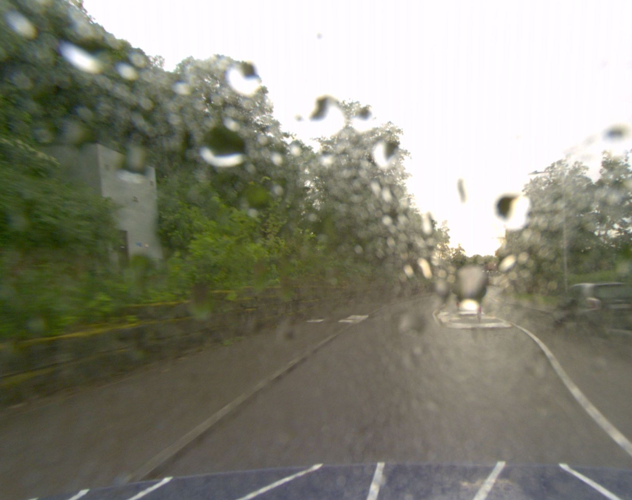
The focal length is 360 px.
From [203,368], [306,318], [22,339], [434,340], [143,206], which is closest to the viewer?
[22,339]

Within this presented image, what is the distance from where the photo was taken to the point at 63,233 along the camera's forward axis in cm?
1194

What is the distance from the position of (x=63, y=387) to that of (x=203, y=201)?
22.9 meters

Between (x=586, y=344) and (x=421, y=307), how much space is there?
1812cm

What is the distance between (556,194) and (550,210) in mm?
1909

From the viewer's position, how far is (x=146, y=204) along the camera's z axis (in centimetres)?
2182

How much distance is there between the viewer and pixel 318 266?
73.4 ft

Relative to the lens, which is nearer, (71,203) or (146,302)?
(146,302)

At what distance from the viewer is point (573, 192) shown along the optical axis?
118ft

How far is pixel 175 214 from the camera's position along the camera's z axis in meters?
23.1

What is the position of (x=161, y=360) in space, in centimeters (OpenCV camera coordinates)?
(-287, 216, 734)

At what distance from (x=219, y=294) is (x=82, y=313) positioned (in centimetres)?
409

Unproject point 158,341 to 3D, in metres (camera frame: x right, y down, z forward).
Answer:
(-2.96, 1.82, 7.48)

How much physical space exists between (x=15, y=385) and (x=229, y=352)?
4.84m

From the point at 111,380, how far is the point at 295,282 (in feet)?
37.2

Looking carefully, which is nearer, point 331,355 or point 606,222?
point 331,355

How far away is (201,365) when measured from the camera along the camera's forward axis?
7.68 metres

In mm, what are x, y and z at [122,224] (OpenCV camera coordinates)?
(-9200, -1108, 19929)

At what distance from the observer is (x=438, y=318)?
16.4 metres

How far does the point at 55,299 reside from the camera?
6.47 metres

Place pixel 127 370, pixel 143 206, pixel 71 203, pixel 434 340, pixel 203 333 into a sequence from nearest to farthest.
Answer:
pixel 127 370 → pixel 203 333 → pixel 434 340 → pixel 71 203 → pixel 143 206

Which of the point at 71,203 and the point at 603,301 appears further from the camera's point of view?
the point at 71,203

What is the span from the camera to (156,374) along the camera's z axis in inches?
275
